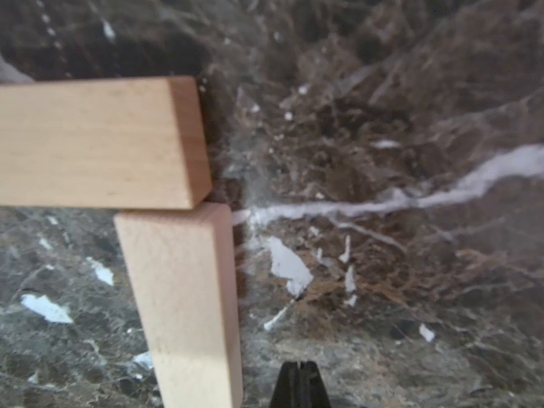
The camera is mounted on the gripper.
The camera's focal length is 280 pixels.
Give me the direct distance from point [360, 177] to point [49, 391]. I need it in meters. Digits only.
0.188
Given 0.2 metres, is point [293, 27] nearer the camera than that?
yep
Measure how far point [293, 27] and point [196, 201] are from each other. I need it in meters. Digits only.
0.046
